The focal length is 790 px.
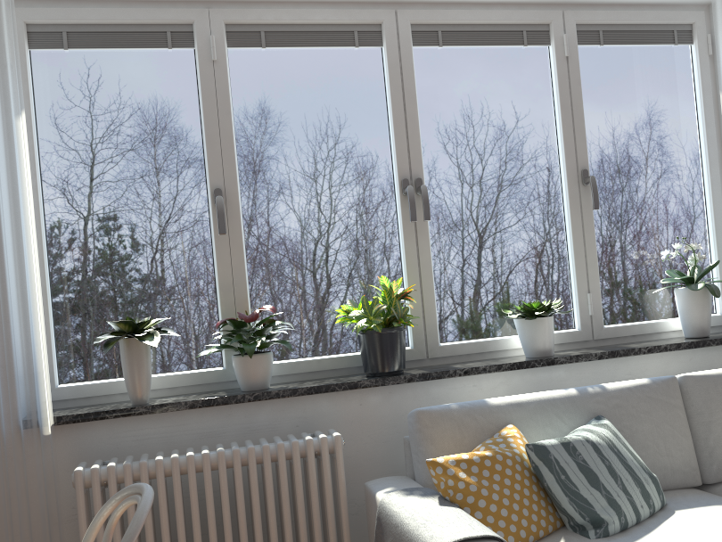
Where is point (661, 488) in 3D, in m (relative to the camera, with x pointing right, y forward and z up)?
(0.99, 2.53, -0.71)

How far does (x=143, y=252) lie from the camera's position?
3.06 metres

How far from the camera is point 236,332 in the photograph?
2913 mm

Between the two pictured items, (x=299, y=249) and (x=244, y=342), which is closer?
(x=244, y=342)

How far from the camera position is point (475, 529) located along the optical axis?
200cm

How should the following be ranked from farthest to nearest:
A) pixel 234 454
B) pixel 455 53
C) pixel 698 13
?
pixel 698 13 > pixel 455 53 > pixel 234 454

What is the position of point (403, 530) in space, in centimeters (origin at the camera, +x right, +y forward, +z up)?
(12, 218, -72)

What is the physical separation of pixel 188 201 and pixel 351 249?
67 centimetres

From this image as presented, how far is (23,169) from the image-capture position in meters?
2.66

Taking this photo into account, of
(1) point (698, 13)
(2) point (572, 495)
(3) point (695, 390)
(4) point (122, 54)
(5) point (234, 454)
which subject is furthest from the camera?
(1) point (698, 13)

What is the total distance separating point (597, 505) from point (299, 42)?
208 cm

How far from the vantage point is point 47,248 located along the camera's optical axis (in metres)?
2.99

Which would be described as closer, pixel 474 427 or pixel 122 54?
pixel 474 427

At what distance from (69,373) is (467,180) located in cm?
176

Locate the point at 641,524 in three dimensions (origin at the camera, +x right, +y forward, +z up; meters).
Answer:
(0.86, 2.37, -0.78)

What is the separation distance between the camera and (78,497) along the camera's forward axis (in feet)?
8.25

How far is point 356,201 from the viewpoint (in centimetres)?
325

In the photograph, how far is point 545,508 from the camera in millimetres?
2394

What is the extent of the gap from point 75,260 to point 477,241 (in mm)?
1605

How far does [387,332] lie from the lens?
2.97 metres

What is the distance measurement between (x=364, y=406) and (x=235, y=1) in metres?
1.66

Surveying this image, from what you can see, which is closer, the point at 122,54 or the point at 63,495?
the point at 63,495

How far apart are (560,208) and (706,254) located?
2.50ft
